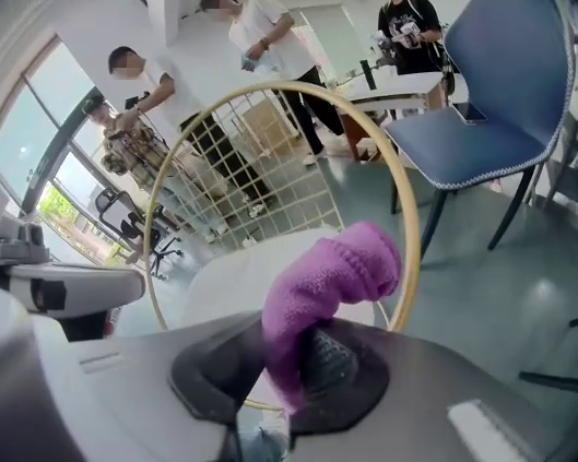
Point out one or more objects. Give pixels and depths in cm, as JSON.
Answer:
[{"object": "purple cloth", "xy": [329, 283], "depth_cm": 7.4}, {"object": "cushion", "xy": [225, 272], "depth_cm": 36.4}]

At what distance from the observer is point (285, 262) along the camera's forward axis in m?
0.300

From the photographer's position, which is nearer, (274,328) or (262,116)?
(274,328)

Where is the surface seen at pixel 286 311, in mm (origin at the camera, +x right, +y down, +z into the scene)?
(-1, 40, 76)

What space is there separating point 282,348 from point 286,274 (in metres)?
0.041

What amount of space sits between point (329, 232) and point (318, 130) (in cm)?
297.2

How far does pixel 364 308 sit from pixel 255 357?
0.135 metres

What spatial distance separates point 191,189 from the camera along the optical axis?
4.389 feet

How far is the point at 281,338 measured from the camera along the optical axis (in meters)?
0.076

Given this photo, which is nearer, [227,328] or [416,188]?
[227,328]

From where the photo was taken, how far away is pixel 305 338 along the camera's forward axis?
8.1 centimetres

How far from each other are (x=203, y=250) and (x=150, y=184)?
2.654 feet

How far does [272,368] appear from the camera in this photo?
0.082 meters

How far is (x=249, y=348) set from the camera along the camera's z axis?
7.2cm

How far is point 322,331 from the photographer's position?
2.85 inches

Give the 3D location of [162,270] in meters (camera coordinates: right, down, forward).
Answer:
(-1.672, 0.523, 1.823)

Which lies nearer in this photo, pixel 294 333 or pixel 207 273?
pixel 294 333

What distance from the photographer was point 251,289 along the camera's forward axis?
303 mm
